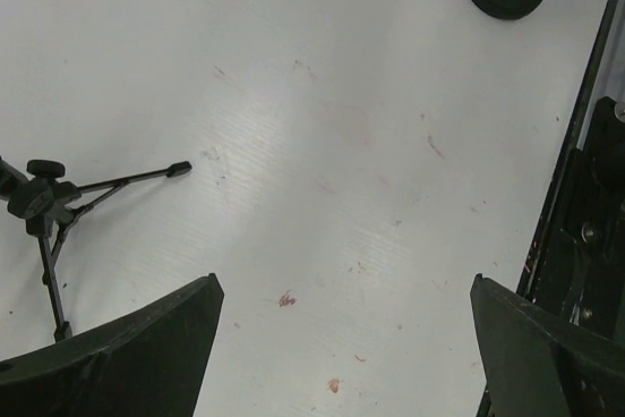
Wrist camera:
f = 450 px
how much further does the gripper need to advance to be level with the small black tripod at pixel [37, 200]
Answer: about 3.2 inches
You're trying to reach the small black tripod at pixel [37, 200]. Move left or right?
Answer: left
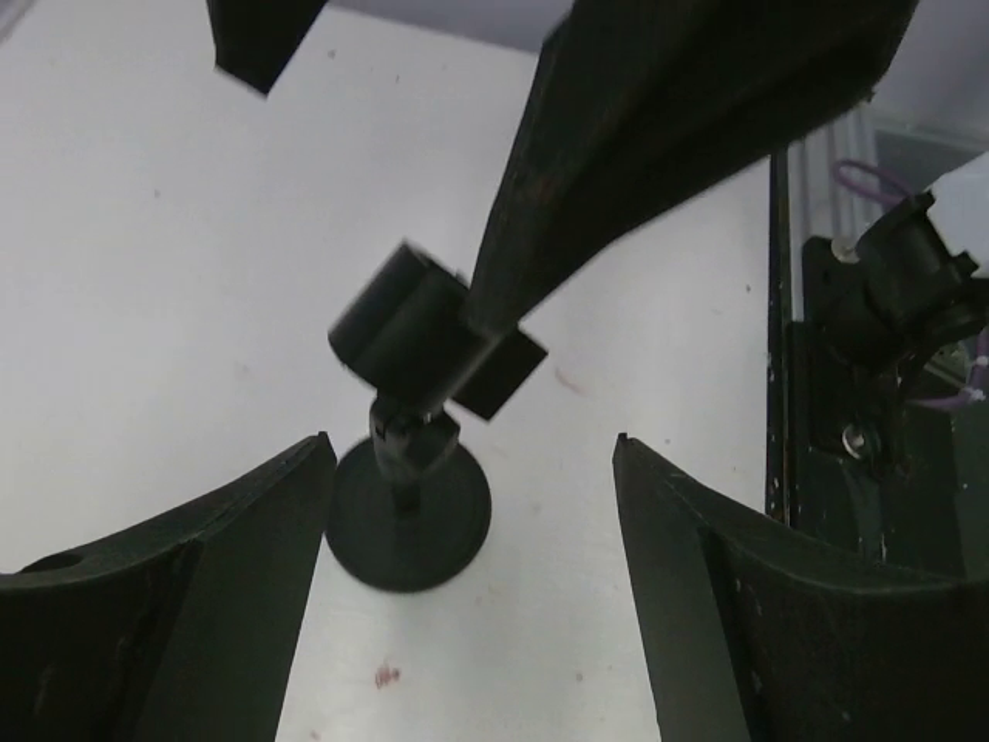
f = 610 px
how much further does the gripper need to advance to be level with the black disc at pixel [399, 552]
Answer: about 3.2 inches
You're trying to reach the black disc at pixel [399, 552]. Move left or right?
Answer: left
